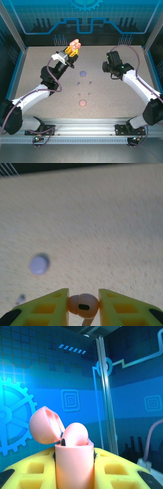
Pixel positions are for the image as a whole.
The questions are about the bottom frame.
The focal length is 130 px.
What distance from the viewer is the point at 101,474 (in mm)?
60

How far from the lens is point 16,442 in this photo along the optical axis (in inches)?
19.19

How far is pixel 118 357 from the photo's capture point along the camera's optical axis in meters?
0.797

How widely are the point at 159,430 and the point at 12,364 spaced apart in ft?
2.405

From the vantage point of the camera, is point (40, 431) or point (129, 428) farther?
point (129, 428)

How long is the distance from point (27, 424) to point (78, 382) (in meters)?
0.356

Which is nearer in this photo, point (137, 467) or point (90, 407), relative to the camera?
point (137, 467)

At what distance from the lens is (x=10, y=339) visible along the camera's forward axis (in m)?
0.514

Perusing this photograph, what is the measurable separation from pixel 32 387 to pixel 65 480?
54.5 centimetres

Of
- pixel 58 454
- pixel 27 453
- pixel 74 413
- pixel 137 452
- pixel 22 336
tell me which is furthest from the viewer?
pixel 137 452

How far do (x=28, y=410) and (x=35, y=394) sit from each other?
0.080 meters

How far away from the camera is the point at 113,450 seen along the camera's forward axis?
2.743 ft

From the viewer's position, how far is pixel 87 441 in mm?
76

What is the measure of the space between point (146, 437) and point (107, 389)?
13.92 inches

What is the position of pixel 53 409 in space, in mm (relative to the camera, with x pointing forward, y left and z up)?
(613, 130, -10)

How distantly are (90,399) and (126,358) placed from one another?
1.020ft

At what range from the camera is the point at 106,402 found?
0.848m

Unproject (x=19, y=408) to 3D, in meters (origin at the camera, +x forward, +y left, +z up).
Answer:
(0.508, 0.247, -0.003)

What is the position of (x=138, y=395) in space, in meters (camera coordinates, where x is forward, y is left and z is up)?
(0.728, -0.307, 0.067)

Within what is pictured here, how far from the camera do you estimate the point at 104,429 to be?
0.834 meters

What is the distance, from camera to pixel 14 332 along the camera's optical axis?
52.8 cm

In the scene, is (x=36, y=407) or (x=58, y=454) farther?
(x=36, y=407)

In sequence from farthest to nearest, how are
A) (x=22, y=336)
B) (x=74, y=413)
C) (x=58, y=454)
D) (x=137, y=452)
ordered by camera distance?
(x=137, y=452) > (x=74, y=413) > (x=22, y=336) > (x=58, y=454)
